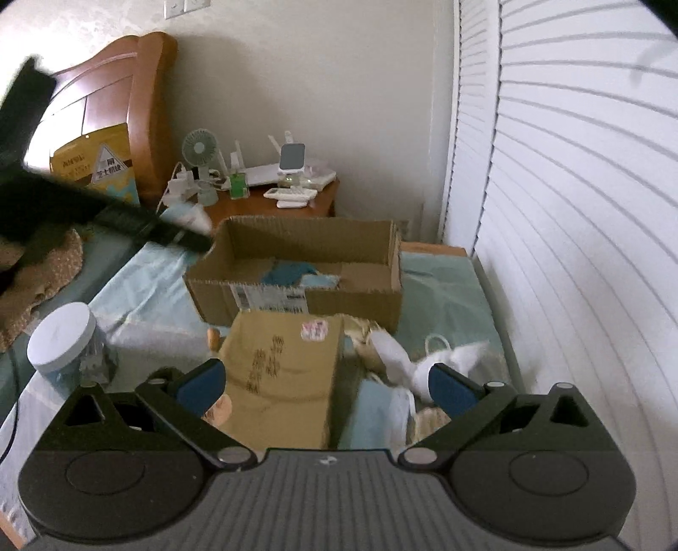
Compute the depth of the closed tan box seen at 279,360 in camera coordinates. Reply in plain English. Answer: The distance between the lens and the closed tan box seen at 279,360 is 0.229m.
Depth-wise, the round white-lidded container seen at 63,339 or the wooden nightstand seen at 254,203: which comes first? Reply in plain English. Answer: Looking at the round white-lidded container seen at 63,339 and the wooden nightstand seen at 254,203, the camera sits closer to the round white-lidded container.
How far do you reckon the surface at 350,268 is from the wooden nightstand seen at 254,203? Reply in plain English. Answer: Measured point to point, the surface at 350,268 and the wooden nightstand seen at 254,203 are 0.482m apart.
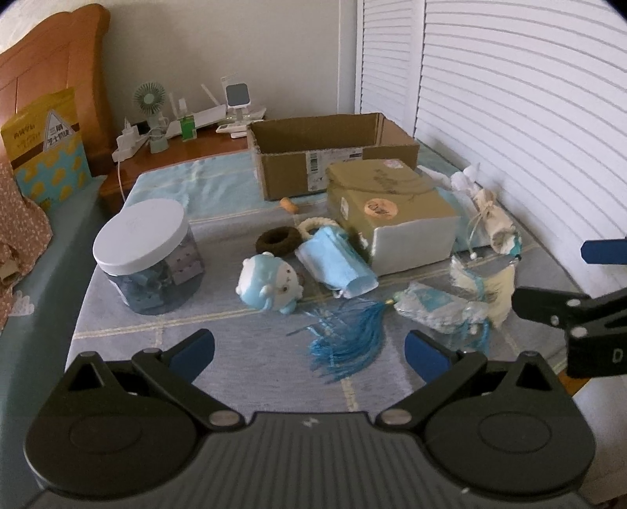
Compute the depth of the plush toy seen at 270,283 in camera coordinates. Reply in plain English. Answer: The distance between the lens and the plush toy seen at 270,283 is 0.222m.
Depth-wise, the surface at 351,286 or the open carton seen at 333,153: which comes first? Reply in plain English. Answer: Looking at the surface at 351,286 and the open carton seen at 333,153, the camera sits closer to the surface at 351,286.
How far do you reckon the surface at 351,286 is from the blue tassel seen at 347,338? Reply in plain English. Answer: Measured point to point, the surface at 351,286 and the blue tassel seen at 347,338 are 0.042m apart.
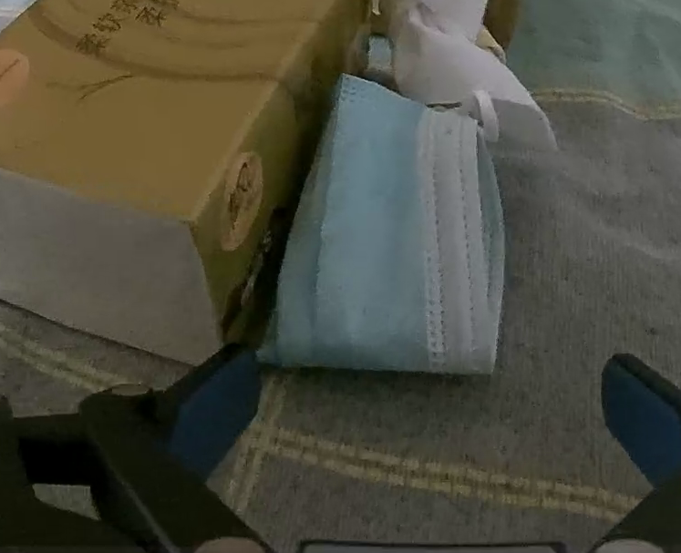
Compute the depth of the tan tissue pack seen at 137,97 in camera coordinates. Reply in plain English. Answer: The distance between the lens and the tan tissue pack seen at 137,97 is 0.151m.
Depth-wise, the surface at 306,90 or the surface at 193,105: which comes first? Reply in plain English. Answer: Looking at the surface at 306,90 and the surface at 193,105, the camera sits closer to the surface at 193,105.
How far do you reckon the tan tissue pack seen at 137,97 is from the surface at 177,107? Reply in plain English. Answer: Measured point to point, the tan tissue pack seen at 137,97 and the surface at 177,107 are 0.011m apart.
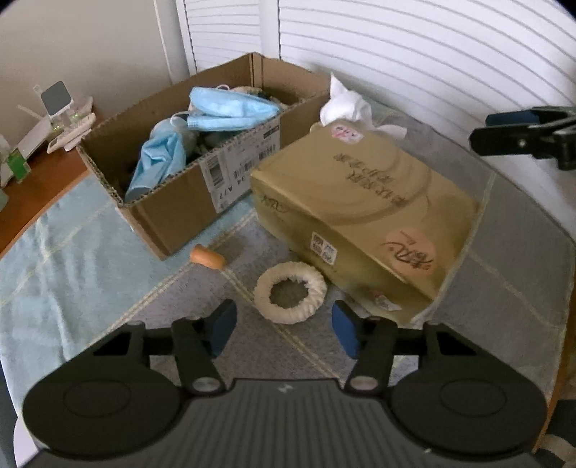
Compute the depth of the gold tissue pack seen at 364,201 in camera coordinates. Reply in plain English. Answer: The distance between the lens and the gold tissue pack seen at 364,201 is 0.145m.
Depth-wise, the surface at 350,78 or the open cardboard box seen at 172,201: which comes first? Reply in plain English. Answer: Looking at the surface at 350,78 and the open cardboard box seen at 172,201, the camera sits closer to the open cardboard box seen at 172,201.
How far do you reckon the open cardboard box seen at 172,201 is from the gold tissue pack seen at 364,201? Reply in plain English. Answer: Measured point to point, the open cardboard box seen at 172,201 and the gold tissue pack seen at 364,201 are 0.119m apart.
